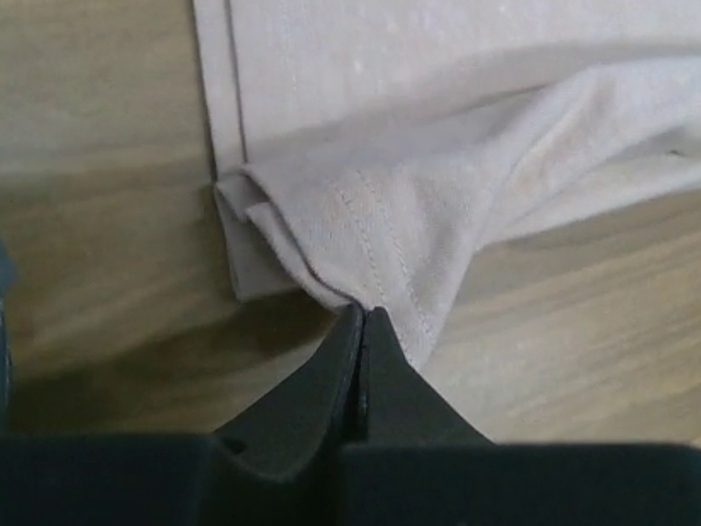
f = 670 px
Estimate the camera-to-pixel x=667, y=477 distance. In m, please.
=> 0.032
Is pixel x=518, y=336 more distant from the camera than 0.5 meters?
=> no
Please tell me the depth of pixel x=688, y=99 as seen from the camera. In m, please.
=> 0.203
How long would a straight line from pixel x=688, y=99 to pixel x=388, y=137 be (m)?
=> 0.100
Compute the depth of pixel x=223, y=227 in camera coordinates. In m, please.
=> 0.175
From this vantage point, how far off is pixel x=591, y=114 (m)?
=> 0.193
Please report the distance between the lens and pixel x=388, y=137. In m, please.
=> 0.184
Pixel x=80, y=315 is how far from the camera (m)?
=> 0.163
